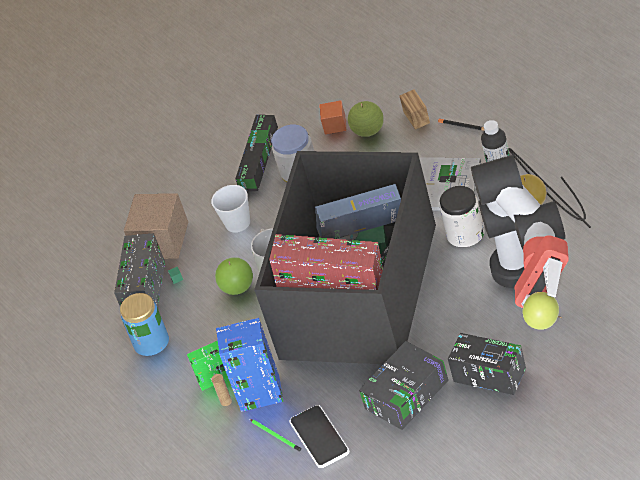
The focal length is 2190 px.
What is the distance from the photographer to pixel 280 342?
4427mm

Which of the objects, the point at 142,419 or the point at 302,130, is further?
the point at 302,130

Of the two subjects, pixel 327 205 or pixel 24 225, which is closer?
pixel 327 205

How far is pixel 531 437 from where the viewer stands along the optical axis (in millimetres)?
4208

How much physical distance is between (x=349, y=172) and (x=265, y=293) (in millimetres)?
382

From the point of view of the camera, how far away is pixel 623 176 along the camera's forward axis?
15.151 ft

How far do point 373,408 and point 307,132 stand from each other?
0.840 meters

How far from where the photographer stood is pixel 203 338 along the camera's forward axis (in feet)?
14.948

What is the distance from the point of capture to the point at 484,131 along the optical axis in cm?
465.7

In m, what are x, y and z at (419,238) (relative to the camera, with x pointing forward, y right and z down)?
(4.507, 0.205, -0.003)

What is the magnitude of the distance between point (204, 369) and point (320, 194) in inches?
18.70

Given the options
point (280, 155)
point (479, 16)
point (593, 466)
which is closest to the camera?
point (593, 466)

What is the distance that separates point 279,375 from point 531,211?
62.1 cm

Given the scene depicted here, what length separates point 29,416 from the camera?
451.1 cm

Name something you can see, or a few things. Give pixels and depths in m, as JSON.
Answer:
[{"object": "box", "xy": [404, 385], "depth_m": 4.277}]

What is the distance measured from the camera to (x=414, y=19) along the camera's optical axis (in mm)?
5091

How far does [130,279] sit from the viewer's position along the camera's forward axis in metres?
4.583

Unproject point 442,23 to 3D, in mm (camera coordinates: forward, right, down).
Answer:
(5061, 283, -500)
